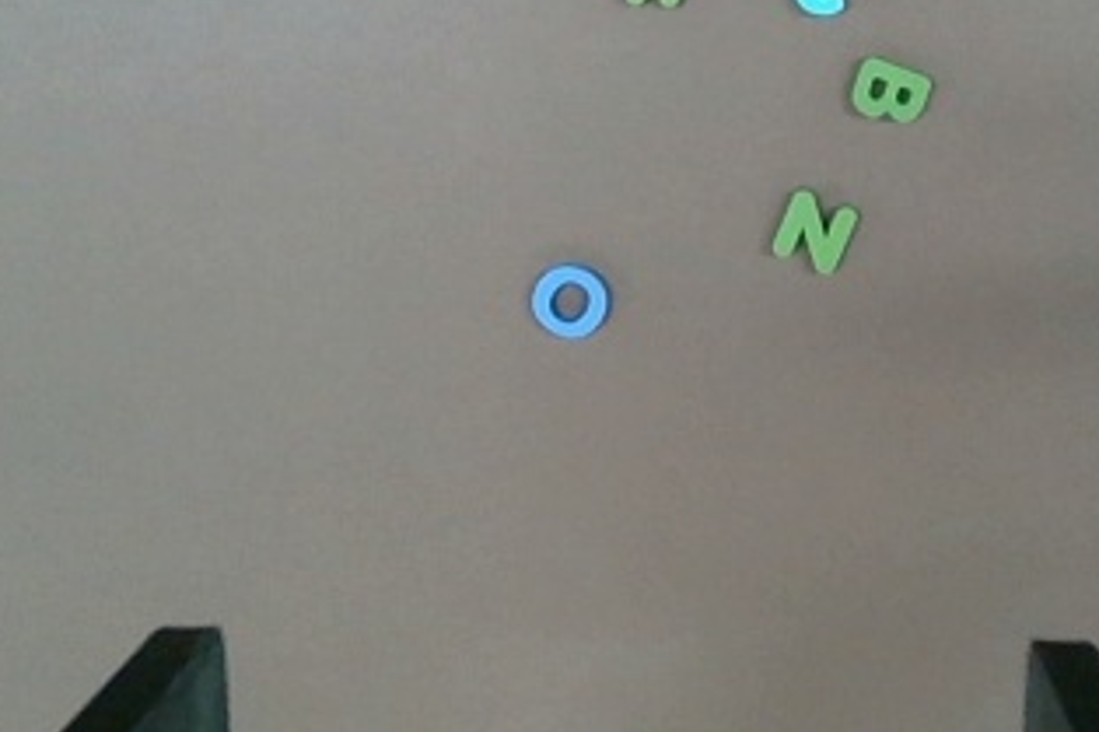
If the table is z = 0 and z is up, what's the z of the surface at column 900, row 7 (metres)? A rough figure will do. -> around 0.00 m
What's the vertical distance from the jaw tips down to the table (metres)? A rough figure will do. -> around 0.44 m
